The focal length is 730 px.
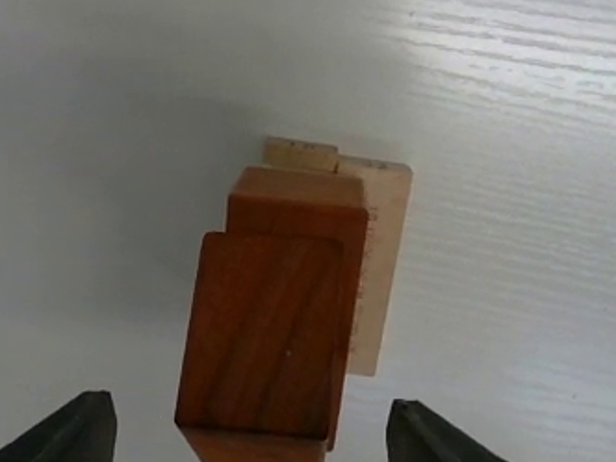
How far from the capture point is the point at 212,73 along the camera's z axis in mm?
248

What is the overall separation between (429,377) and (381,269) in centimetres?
5.3

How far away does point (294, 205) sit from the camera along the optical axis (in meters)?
0.154

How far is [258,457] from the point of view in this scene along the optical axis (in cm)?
15.7

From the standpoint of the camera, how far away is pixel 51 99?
0.252 metres

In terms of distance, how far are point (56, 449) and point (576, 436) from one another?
0.762ft

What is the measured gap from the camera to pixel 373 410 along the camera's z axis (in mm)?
281

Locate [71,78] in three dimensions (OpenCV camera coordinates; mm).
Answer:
(-81, -52, 250)

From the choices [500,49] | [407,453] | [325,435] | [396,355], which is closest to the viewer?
[407,453]

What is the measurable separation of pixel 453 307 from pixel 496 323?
17 millimetres

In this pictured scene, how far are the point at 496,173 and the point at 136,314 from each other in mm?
140

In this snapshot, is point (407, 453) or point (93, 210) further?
point (93, 210)

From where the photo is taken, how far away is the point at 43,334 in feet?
0.912

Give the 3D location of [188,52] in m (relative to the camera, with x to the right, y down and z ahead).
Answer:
(-0.040, -0.059, 0.247)

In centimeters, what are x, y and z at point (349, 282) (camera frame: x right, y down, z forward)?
(0.9, 1.1, 15.6)

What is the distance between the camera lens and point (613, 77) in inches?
9.61

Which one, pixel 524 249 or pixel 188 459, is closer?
pixel 524 249

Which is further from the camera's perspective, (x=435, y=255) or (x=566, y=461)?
(x=566, y=461)

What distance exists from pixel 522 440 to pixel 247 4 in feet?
0.622

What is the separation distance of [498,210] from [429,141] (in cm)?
3.4

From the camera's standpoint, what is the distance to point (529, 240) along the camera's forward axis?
0.260 m

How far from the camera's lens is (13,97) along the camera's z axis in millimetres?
253

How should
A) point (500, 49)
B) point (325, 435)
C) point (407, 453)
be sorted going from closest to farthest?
point (407, 453) → point (325, 435) → point (500, 49)
